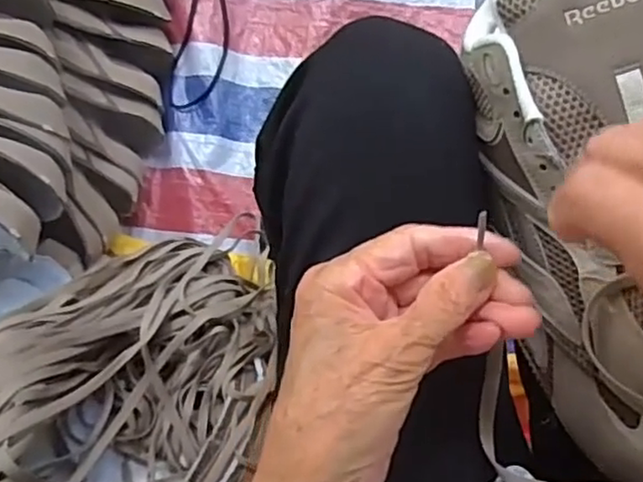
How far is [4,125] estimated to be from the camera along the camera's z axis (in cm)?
60.2

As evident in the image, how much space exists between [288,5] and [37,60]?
1.091ft

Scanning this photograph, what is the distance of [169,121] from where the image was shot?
2.697ft

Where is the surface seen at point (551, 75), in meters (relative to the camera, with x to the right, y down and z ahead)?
(0.106, -0.077, 0.293)

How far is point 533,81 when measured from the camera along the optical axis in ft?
0.975

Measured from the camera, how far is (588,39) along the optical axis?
0.931ft

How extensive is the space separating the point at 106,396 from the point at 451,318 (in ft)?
1.376

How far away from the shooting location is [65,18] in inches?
29.63

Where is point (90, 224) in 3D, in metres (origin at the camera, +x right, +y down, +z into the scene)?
(-0.251, -0.019, 0.731)

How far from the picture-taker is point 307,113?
34.3 centimetres

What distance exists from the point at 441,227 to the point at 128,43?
0.643m

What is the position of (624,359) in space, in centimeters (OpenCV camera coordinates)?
(14.2, 5.5, 29.4)

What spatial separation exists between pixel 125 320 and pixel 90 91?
307 millimetres

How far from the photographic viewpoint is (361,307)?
10.68 inches

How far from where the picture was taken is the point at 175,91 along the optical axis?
826 millimetres

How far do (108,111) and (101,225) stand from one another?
15.0cm

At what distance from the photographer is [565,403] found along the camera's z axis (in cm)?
33.9

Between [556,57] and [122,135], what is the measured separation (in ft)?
2.061
